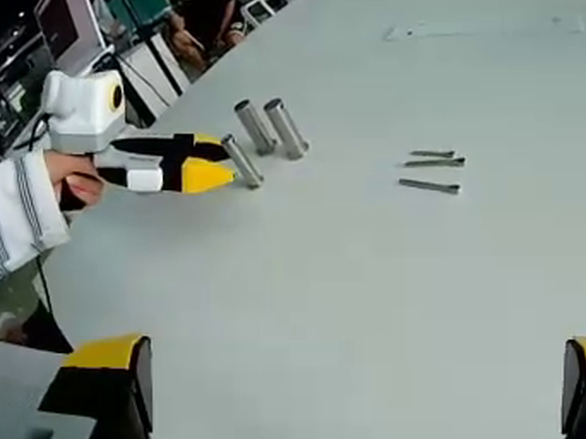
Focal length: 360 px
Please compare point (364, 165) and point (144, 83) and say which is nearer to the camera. Point (364, 165).
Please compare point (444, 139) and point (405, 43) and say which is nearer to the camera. Point (444, 139).
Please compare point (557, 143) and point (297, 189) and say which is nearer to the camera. Point (557, 143).
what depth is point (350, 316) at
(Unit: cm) 23.5 cm.
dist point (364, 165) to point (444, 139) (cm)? 7.8 cm.
